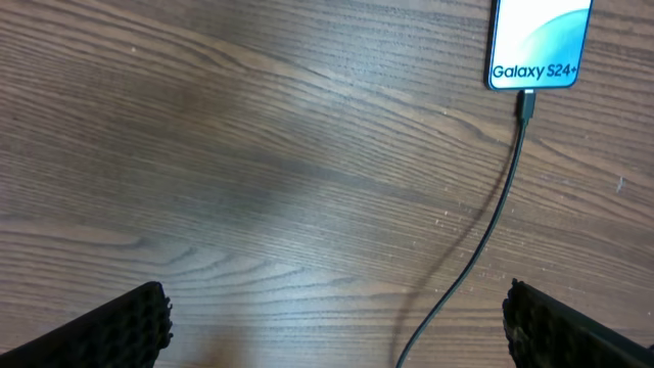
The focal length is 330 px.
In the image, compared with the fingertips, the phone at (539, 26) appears higher.
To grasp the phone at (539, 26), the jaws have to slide right.
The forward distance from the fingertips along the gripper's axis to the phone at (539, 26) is 0.202 meters.
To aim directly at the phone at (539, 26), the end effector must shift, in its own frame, up.
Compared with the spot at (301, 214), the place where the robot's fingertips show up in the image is lower.
